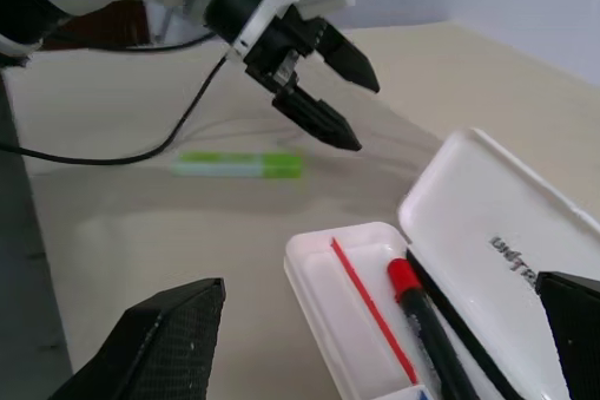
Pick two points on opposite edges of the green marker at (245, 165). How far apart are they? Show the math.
Actual span ≈ 10.2 cm
Endpoints: (173, 165), (302, 165)
Apparent span = 302 - 173 = 129 px
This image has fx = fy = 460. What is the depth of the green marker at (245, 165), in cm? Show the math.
Distance = focal length × actual span / apparent span = 460 × 10.2 / 129 = 36.4 cm
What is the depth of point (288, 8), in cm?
29.6
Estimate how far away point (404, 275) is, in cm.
28.8
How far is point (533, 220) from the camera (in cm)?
24.7
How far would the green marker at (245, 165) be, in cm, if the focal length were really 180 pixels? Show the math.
Distance = focal length × actual span / apparent span = 180 × 10.2 / 129 = 14.2 cm
